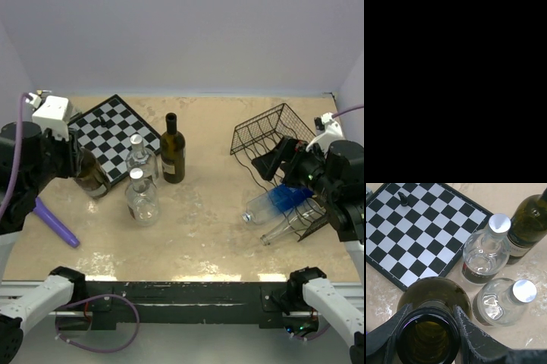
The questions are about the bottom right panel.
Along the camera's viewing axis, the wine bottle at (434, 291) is 6 in out.
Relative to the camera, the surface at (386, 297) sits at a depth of 19 in.
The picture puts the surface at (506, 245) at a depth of 15 in.
